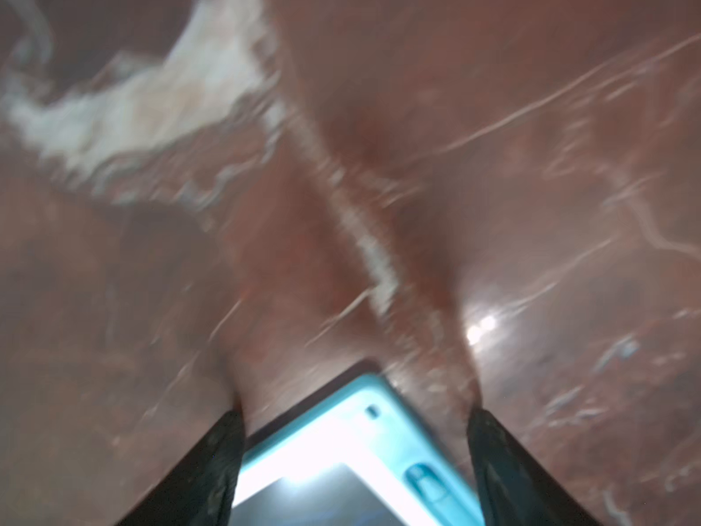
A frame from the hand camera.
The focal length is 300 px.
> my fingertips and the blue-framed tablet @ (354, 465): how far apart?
Looks like 1.4 cm.
